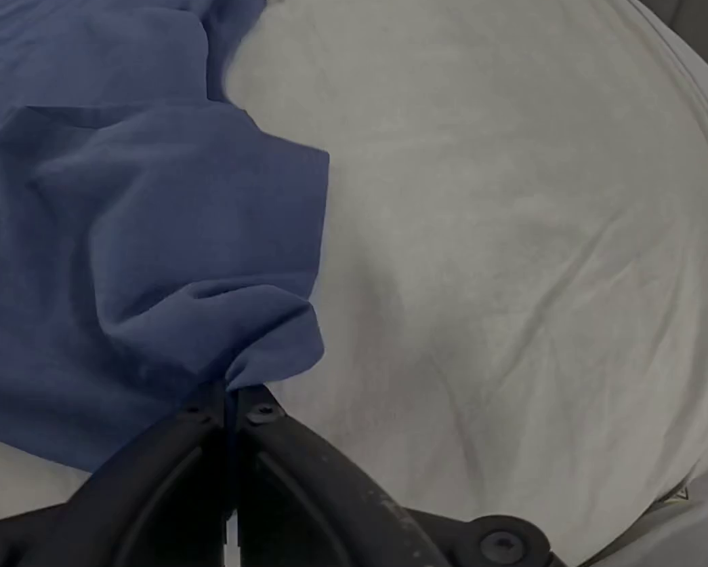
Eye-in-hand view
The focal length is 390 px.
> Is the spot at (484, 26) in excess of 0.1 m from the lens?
Yes
